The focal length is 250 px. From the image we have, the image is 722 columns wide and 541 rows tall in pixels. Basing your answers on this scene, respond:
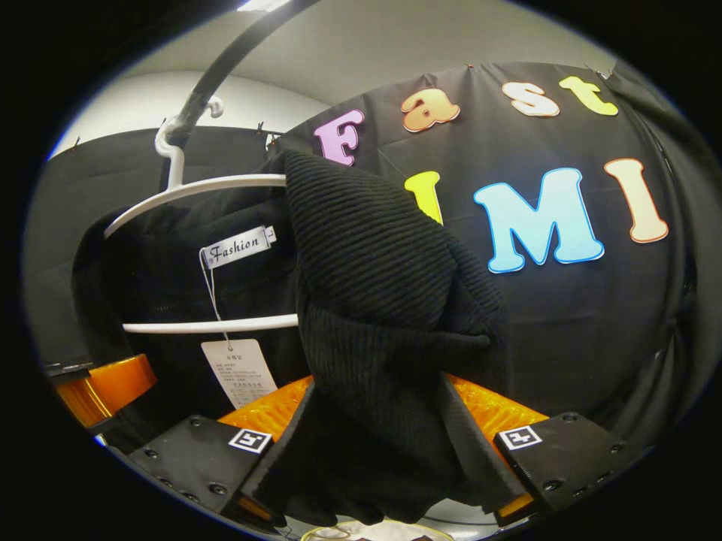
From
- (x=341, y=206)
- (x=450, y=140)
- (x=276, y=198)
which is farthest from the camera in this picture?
(x=450, y=140)

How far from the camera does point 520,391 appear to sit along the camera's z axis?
582 mm

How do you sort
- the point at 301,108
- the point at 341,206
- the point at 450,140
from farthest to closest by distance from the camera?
the point at 301,108 > the point at 450,140 > the point at 341,206

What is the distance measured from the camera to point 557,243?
529 millimetres

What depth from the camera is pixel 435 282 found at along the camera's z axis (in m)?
0.091

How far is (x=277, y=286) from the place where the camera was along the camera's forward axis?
13.2 centimetres

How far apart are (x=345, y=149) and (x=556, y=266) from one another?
1.008m

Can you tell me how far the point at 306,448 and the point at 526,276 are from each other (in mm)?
737

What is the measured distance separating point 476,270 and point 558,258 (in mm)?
677

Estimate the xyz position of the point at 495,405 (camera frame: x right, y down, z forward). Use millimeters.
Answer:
(57, 66, 76)

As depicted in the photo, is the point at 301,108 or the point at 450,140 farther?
the point at 301,108

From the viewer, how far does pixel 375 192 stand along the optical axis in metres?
0.096

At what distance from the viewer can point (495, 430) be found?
58 mm

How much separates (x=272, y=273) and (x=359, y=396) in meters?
0.087

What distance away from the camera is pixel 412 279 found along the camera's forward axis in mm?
89

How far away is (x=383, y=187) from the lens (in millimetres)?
101

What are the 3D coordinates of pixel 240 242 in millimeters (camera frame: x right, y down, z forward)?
(-70, -19, 126)

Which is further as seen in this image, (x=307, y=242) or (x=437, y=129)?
(x=437, y=129)

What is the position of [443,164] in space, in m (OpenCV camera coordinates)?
(0.286, -0.436, 0.749)

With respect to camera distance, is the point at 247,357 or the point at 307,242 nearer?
the point at 307,242

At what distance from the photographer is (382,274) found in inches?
3.46

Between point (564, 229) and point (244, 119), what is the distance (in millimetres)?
2536

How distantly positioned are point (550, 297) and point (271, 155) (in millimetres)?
1599
